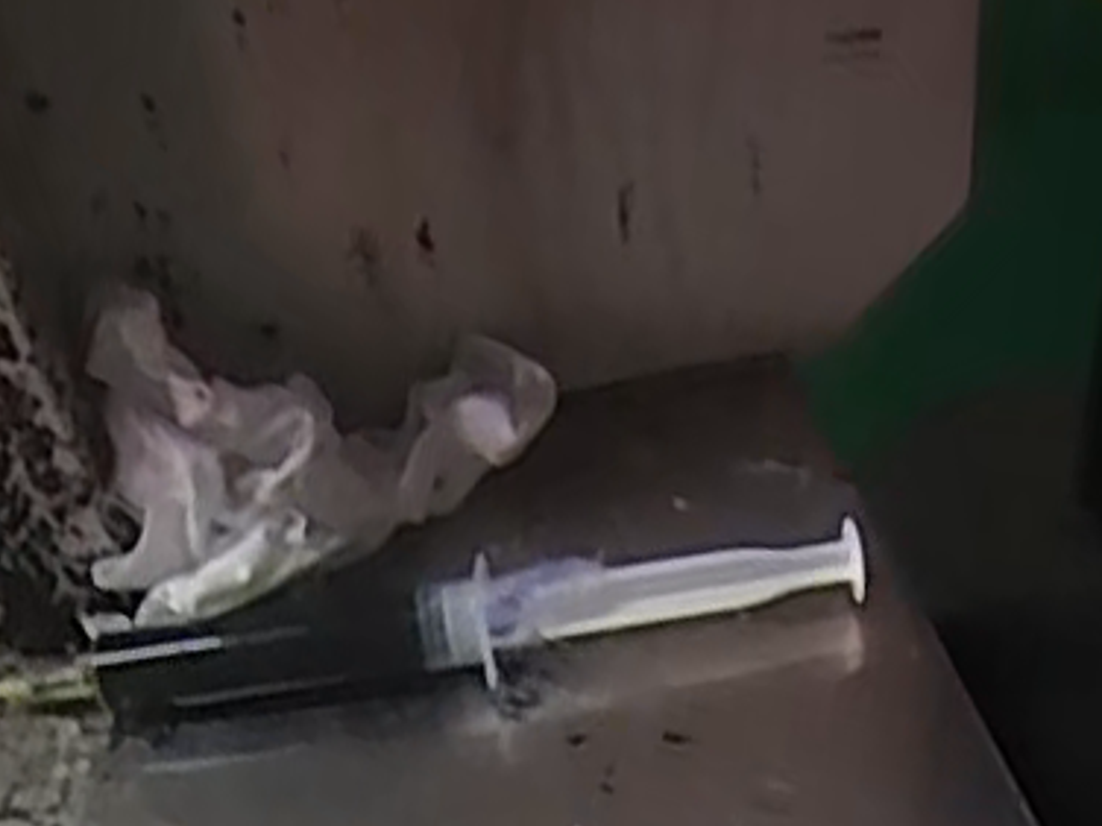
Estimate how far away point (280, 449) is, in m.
0.328
